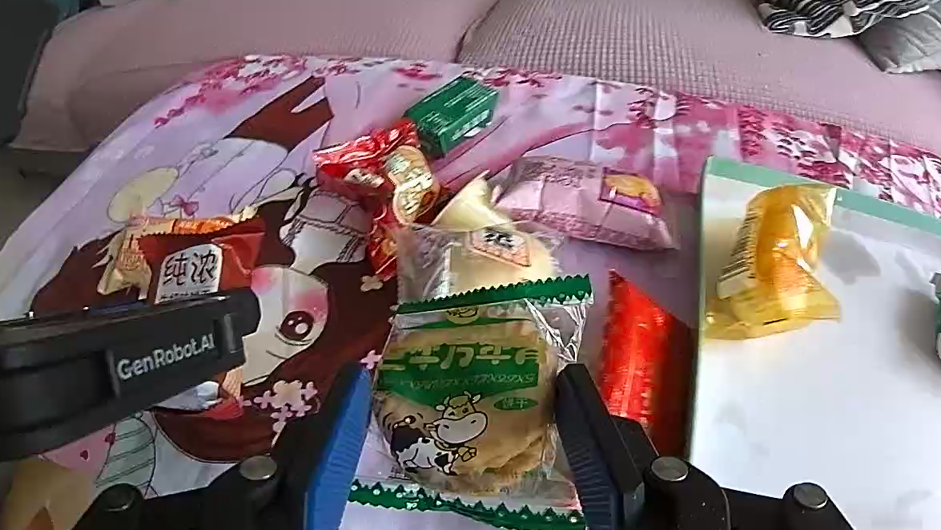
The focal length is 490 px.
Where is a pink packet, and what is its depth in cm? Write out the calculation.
Position in the image: (586, 201)
Opposite edges: (576, 239), (592, 165)
Apparent size = √((592 − 576)² + (239 − 165)²) = 76 px
True size ≈ 4.3 cm
Depth = focal length × true size / apparent size = 490 × 4.3 / 76 = 27.7 cm
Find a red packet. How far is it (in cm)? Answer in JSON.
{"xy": [641, 362], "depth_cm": 19.0}
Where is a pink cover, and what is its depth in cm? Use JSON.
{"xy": [608, 25], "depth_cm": 48.2}
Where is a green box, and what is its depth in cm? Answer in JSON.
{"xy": [453, 113], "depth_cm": 34.2}
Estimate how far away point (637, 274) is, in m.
0.259
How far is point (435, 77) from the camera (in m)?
0.429
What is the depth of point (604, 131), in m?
0.353
